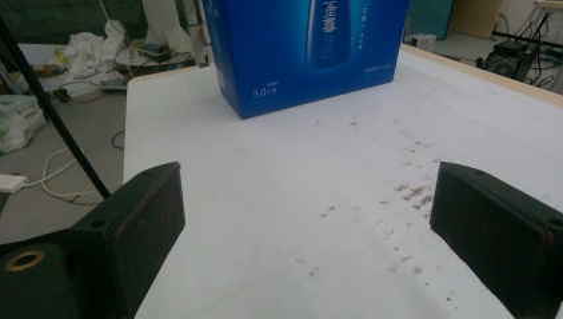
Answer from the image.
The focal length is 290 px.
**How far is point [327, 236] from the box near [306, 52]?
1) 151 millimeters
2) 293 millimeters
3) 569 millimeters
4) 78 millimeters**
2

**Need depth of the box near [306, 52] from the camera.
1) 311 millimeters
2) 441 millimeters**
2

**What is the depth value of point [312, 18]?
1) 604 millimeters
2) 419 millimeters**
2

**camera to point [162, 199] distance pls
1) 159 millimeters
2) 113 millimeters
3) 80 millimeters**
3

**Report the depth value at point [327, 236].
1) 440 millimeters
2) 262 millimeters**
2

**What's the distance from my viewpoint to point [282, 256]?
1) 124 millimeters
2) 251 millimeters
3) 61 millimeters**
2

